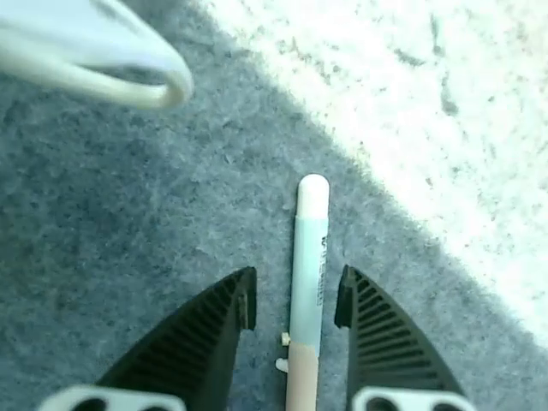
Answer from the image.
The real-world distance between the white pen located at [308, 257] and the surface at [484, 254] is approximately 6.9 centimeters.
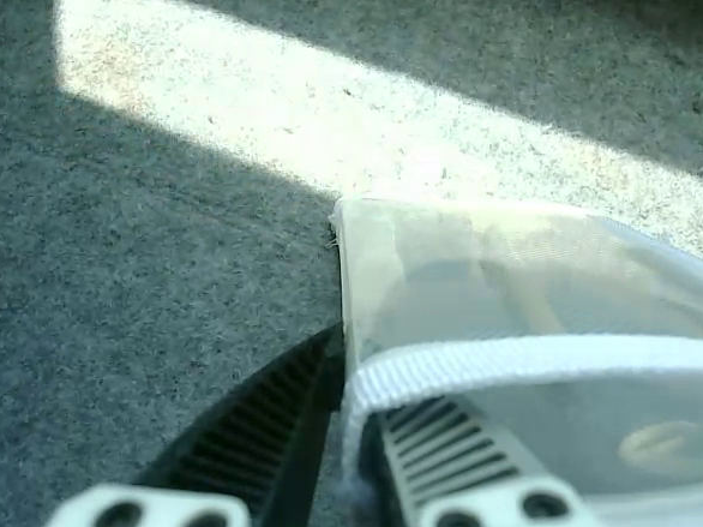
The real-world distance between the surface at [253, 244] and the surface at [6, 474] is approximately 15.8 centimeters.
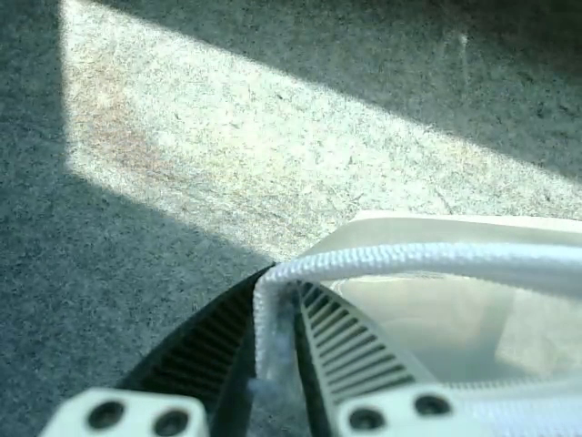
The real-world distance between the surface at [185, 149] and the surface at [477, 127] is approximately 22.2 centimeters.
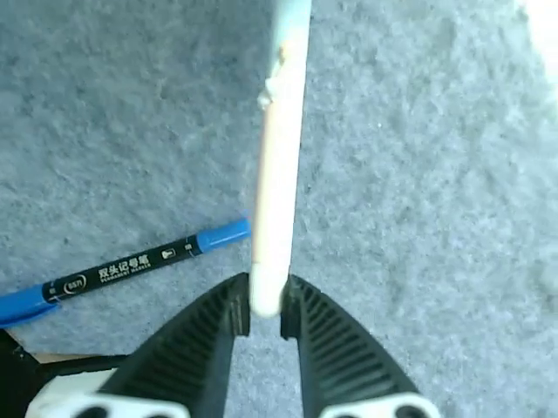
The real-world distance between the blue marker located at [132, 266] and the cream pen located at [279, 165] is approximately 9.8 centimeters.
